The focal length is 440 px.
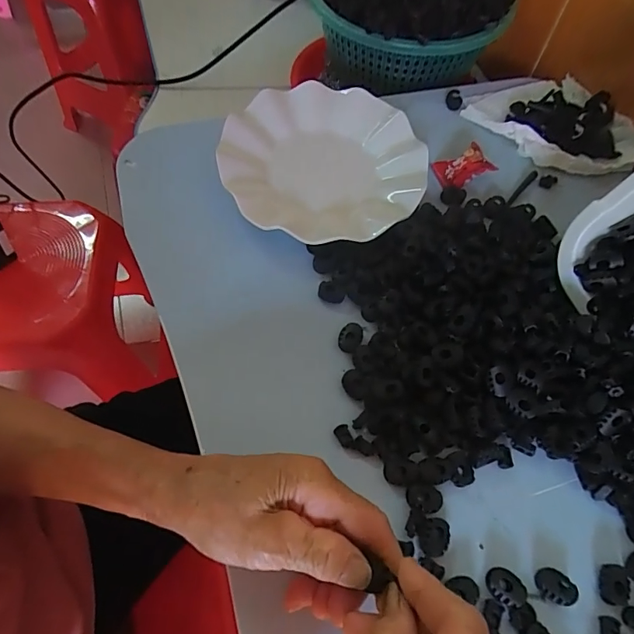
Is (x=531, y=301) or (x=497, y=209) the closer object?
(x=531, y=301)

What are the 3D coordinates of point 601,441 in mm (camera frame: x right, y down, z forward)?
(185, 81, 287)

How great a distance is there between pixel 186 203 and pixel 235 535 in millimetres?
290

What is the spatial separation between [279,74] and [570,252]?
412 mm

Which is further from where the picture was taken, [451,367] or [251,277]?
[251,277]

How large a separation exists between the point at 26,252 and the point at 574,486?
0.765 metres

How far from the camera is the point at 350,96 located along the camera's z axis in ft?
1.419

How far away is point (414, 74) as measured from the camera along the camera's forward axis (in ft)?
1.585

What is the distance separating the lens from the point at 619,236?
32.3cm

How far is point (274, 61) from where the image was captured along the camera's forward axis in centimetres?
53.6

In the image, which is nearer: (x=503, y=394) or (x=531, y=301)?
(x=503, y=394)

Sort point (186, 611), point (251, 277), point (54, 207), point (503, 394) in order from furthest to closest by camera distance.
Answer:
point (54, 207)
point (186, 611)
point (251, 277)
point (503, 394)

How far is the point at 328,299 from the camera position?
350 mm

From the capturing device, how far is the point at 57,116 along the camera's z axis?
5.393ft

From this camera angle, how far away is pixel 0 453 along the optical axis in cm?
27.2

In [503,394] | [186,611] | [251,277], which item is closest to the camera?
[503,394]

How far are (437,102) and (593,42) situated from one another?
0.162 meters

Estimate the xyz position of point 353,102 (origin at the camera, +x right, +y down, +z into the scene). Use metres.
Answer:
(0.035, -0.210, 0.433)

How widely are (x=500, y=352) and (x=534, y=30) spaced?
0.485 m

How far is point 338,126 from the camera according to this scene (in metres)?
0.432

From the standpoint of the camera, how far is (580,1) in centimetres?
43.6

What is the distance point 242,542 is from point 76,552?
21.5 centimetres

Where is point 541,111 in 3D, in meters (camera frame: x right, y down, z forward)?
(0.226, -0.207, 0.444)
